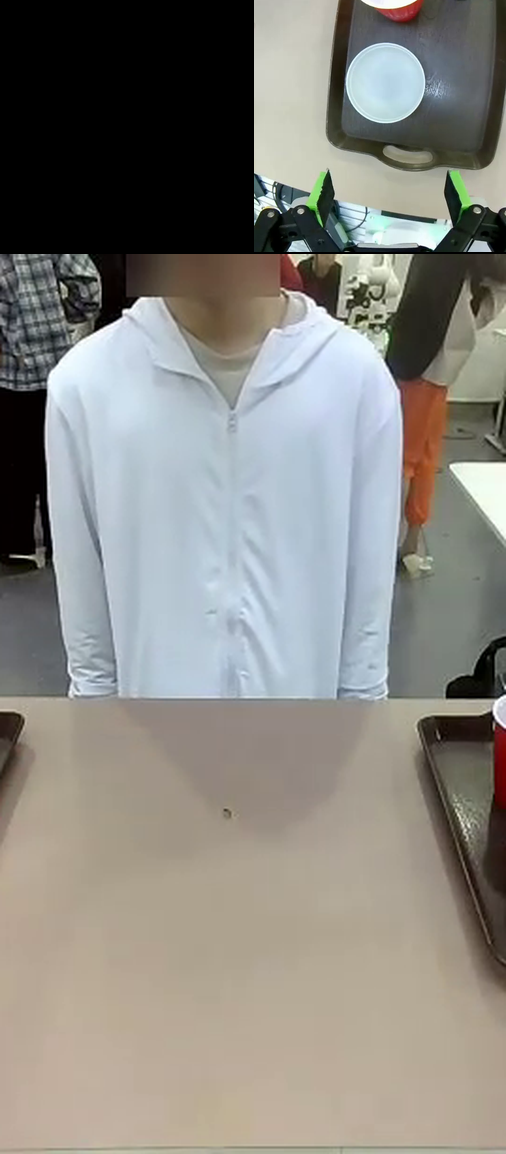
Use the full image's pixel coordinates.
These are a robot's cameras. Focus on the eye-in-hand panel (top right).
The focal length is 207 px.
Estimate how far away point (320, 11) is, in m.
0.337
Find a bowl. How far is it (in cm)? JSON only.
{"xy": [384, 82], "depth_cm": 33.3}
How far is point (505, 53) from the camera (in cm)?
27.6
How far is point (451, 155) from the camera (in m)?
0.331
